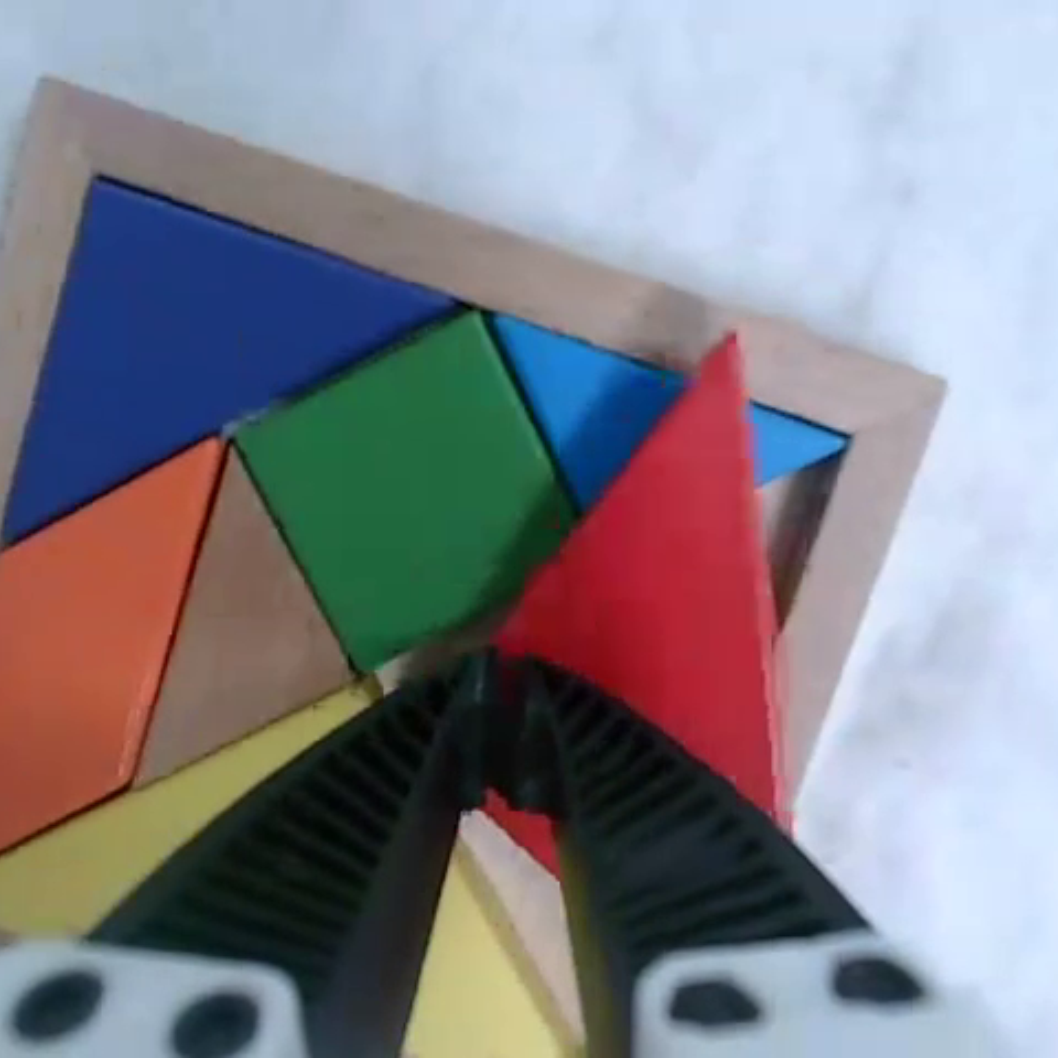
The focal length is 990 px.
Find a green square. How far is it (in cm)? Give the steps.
Position in the image: (408, 486)
Opposite edges: (353, 371), (481, 613)
Span in the image = sqrt((481 - 353)**2 + (613 - 371)**2) = 274 px
Physical span ~ 3.4 cm
Depth = focal length * physical span / span in the image = 990 * 3.4 / 274 = 12.3 cm
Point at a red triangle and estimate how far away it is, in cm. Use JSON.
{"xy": [649, 605], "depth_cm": 11.5}
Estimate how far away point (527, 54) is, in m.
0.123
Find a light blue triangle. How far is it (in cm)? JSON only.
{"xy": [596, 402], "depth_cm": 12.1}
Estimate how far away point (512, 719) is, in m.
0.118
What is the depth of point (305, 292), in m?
0.120
